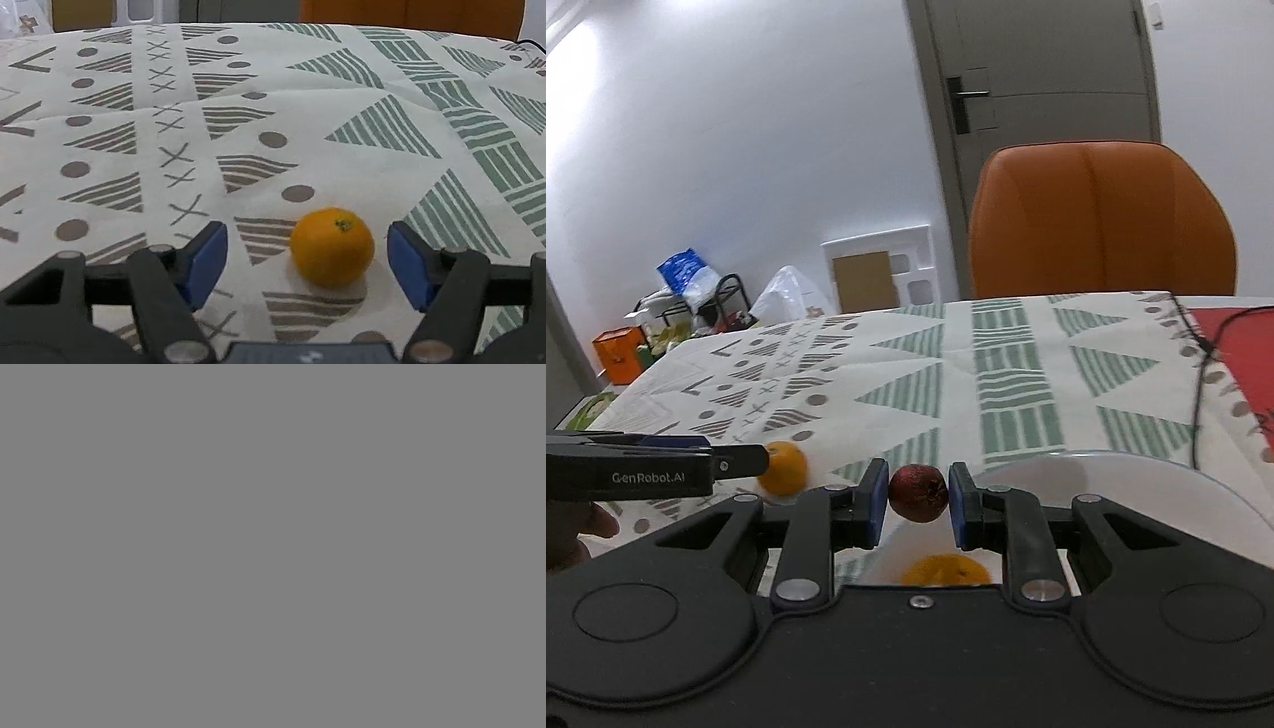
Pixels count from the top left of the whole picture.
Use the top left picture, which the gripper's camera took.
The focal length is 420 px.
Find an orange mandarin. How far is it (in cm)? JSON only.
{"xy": [330, 254], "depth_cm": 17.9}
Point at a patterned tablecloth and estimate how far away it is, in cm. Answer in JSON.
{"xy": [258, 115], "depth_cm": 28.1}
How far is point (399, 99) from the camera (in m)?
0.327
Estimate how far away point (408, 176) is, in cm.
25.9
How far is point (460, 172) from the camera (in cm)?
27.1
